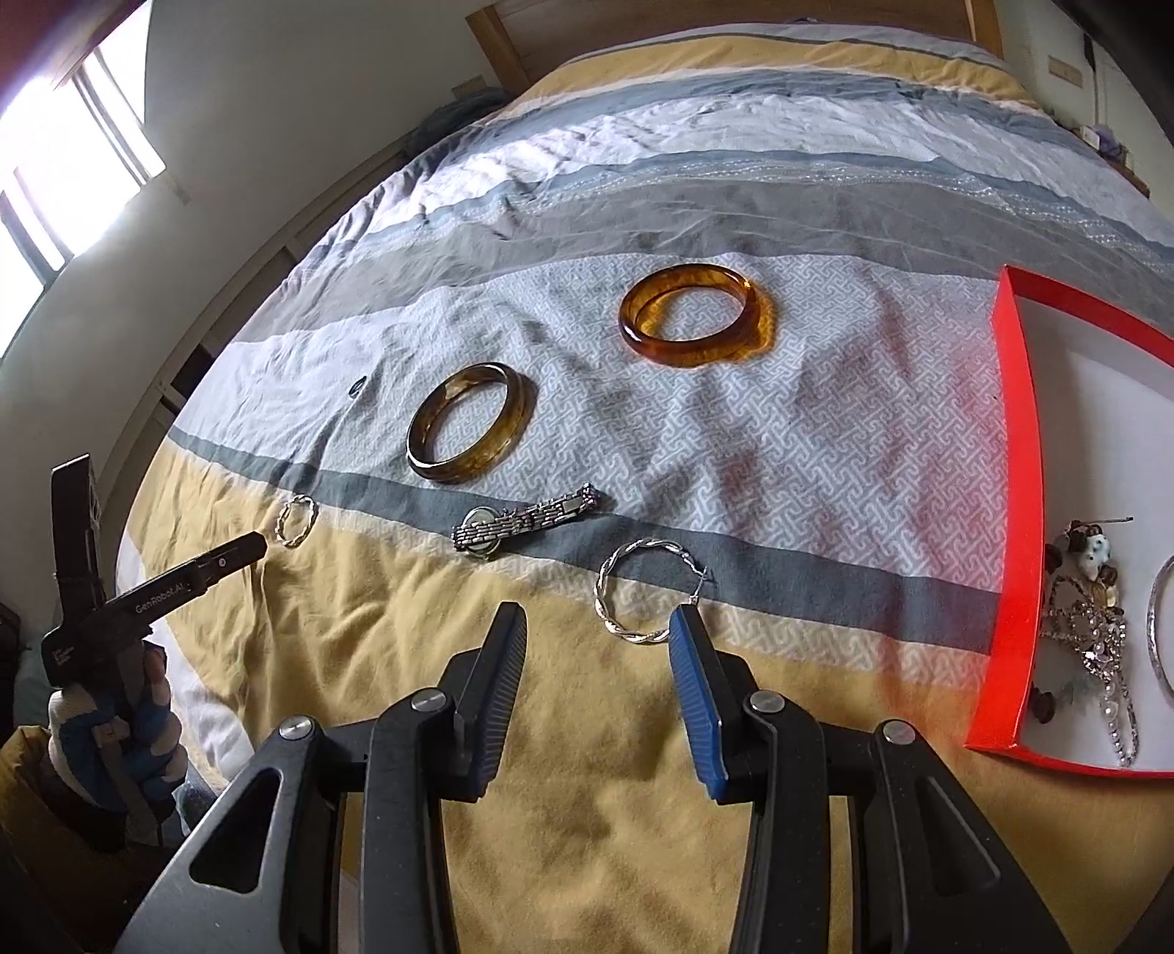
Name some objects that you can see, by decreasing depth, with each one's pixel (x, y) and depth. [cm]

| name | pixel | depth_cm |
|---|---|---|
| amber bangle | [637, 318] | 23.5 |
| amber bangle | [509, 424] | 21.9 |

